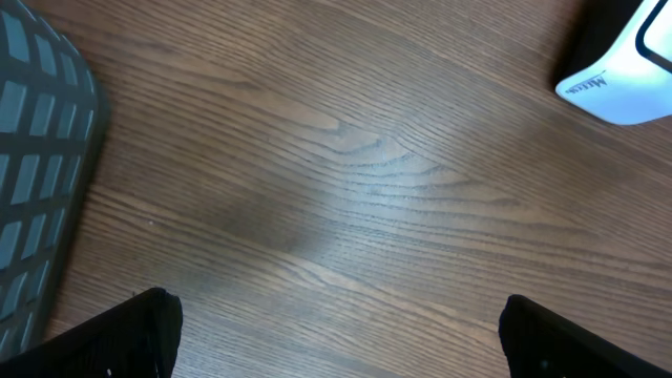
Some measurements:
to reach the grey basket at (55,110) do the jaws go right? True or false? false
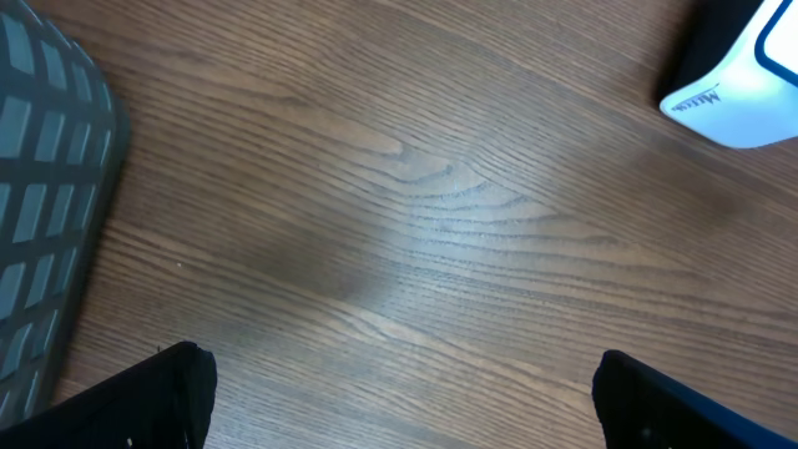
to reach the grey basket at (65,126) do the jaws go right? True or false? false
